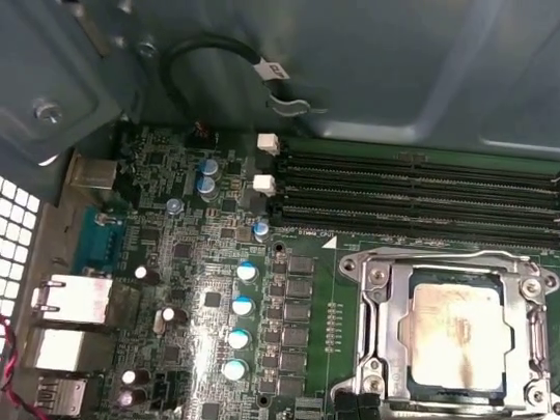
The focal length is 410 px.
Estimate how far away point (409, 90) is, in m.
0.171
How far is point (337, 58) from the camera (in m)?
0.156
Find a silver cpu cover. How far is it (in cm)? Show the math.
Position in the image: (452, 346)
Edge pixels: (357, 337), (546, 342)
Size in the image = √((546 − 357)² + (342 − 337)²) = 189 px
Real size ≈ 8.2 cm
Depth = focal length × real size / size in the image = 410 × 8.2 / 189 = 17.8 cm
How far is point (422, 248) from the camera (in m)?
0.190
